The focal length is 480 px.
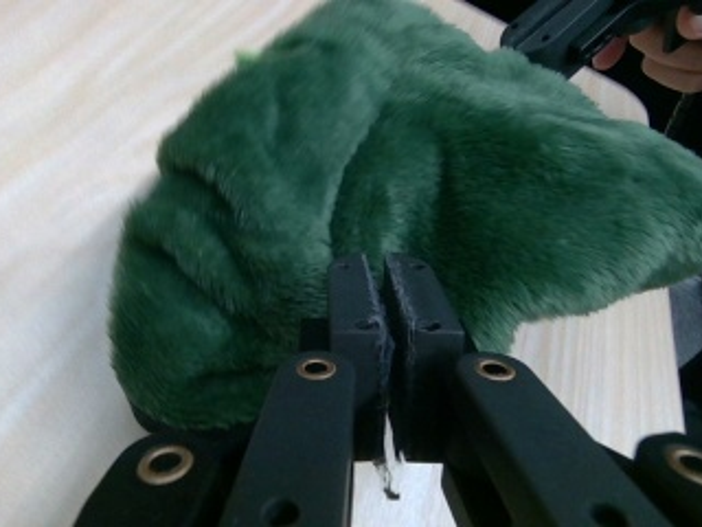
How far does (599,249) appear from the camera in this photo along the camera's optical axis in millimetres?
120

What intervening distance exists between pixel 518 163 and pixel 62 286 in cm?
14.4

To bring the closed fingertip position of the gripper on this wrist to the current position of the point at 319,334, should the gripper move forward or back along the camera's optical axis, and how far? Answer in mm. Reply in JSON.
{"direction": "back", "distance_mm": 28}

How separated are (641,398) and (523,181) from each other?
14.1 cm

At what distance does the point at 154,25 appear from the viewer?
0.779 ft

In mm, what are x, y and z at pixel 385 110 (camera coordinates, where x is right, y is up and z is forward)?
(10, 46, 143)

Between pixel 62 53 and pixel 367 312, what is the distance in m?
0.207

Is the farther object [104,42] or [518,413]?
[104,42]

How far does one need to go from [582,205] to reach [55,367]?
0.154 meters

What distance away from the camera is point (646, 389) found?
214 millimetres

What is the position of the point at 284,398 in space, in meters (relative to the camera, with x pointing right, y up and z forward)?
(-0.009, -0.018, 0.064)

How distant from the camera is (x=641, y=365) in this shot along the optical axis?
0.221m

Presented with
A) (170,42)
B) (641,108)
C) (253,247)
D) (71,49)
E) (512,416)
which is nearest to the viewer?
(512,416)

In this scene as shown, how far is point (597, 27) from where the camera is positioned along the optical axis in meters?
0.176

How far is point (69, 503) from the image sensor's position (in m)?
0.122

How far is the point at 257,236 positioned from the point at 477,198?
0.060m

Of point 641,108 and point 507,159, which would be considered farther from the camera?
point 641,108

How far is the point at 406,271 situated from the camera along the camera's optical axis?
0.318 feet

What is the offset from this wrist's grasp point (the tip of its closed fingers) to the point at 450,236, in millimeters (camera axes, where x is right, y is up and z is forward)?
(19, 14, 6)

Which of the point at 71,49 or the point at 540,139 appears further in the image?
the point at 71,49

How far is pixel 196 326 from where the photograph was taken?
12.5cm

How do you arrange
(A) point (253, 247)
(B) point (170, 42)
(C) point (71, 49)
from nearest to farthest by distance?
(A) point (253, 247)
(C) point (71, 49)
(B) point (170, 42)

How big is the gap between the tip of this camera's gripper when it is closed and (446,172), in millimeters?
45

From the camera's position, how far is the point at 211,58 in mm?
238

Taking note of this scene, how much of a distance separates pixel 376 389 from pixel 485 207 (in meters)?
0.069

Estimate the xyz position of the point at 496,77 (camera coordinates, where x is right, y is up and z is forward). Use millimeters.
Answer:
(47, 59, 154)

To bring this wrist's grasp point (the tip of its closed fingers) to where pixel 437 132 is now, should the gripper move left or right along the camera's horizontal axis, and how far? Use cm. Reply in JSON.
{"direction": "right", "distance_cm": 1.9}
